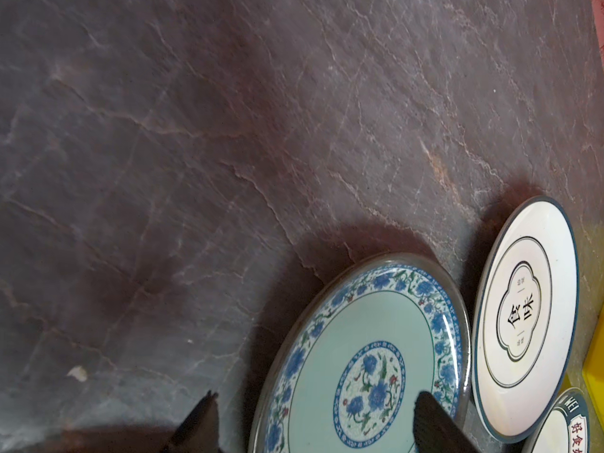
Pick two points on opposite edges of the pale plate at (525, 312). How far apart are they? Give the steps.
Physical span ≈ 18.1 cm
Opposite edges: (509, 442), (539, 196)
Apparent span = √((539 - 509)² + (442 - 196)²) = 248 px
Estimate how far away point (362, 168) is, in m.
0.170
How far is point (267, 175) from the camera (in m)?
0.139
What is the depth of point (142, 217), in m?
0.113
